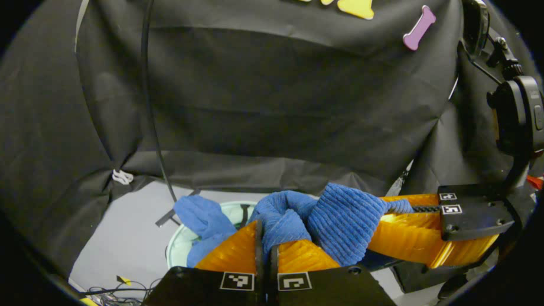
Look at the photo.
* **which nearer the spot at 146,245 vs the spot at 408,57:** the spot at 408,57
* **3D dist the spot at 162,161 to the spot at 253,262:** 24 inches
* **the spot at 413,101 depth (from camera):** 25 inches
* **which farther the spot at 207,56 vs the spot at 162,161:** the spot at 162,161
